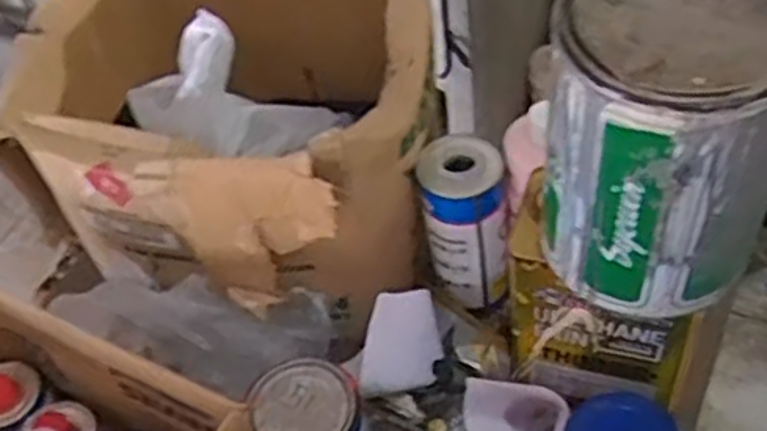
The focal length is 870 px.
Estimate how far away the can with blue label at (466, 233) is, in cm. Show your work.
Edge pixels: (453, 135), (485, 309)
Actual size ~ 18.2 cm
Size in the image = sqrt((485 - 453)**2 + (309 - 135)**2) = 177 px
Depth = focal length * actual size / size in the image = 870 * 18.2 / 177 = 89.5 cm
